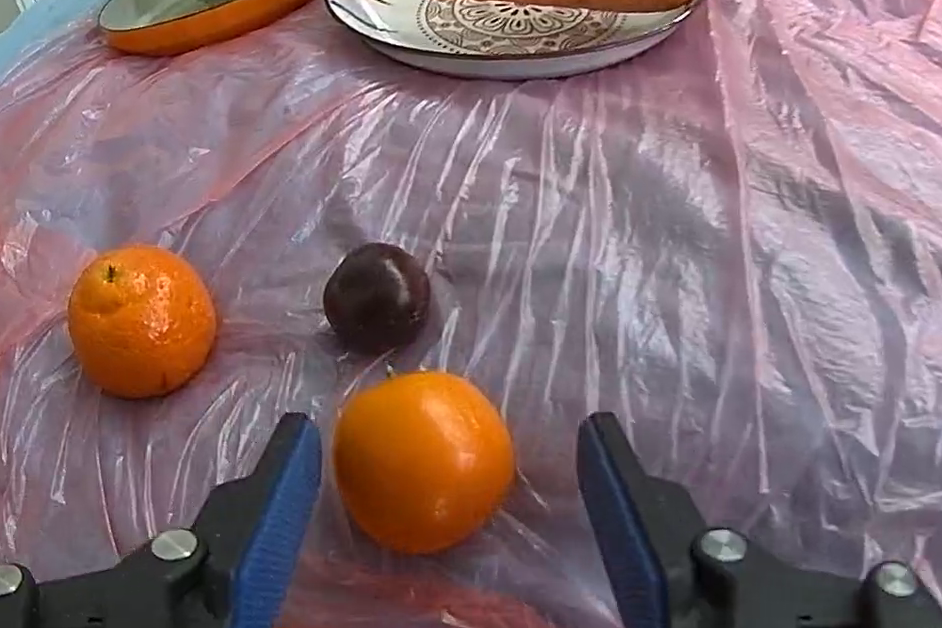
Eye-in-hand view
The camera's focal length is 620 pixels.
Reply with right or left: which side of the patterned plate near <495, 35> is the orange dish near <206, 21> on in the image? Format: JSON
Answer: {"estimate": "left"}
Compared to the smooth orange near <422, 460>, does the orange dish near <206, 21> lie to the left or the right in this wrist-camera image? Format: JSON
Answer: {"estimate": "left"}
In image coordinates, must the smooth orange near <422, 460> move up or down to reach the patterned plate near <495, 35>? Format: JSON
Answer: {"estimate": "up"}
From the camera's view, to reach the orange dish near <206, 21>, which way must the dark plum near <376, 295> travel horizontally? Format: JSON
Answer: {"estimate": "left"}
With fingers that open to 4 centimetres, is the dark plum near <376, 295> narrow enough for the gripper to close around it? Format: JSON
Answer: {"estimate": true}
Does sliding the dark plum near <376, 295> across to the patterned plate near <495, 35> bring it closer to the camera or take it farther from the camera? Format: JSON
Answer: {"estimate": "farther"}
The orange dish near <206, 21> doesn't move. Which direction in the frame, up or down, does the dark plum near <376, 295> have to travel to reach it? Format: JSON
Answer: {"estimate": "up"}
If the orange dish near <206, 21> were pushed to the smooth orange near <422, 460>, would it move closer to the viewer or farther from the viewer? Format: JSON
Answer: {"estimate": "closer"}
